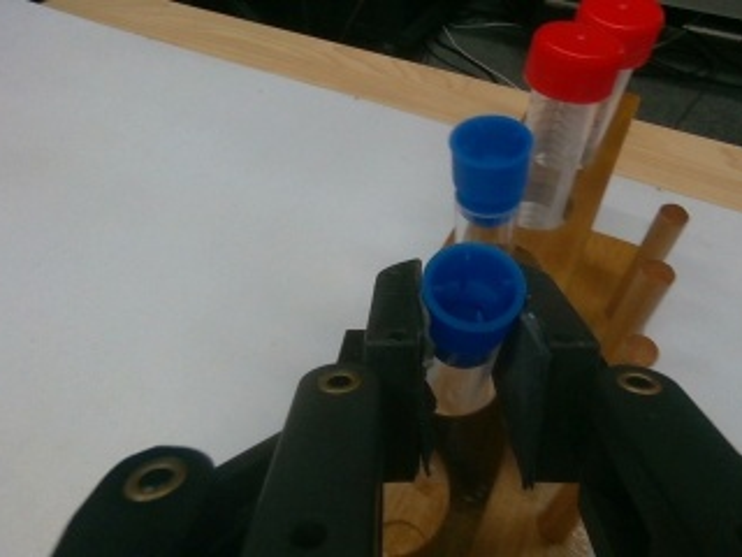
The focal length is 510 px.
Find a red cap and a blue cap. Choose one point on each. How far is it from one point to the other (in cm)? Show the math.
Red cap: at (576, 52), depth ≈ 11.0 cm
Blue cap: at (474, 291), depth ≈ 9.4 cm
Difference across the image ≈ 5.7 cm
Depth difference = 11.0 − 9.4 = 1.6 cm
Total distance = √(difference across the image² + depth difference²) = √(5.7² + 1.6²) = 5.9 cm
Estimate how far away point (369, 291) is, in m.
0.236
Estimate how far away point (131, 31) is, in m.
0.454
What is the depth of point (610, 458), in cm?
6.7
